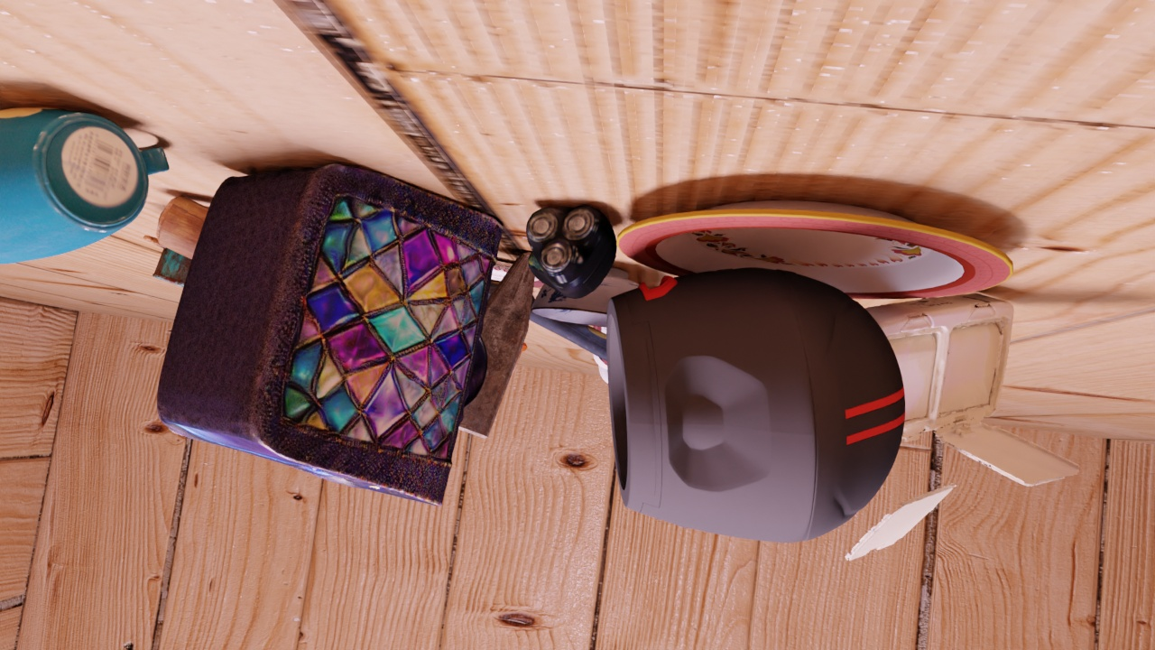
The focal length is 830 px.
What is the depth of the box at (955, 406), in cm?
57.9
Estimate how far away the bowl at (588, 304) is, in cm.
73.5
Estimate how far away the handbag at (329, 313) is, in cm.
57.2
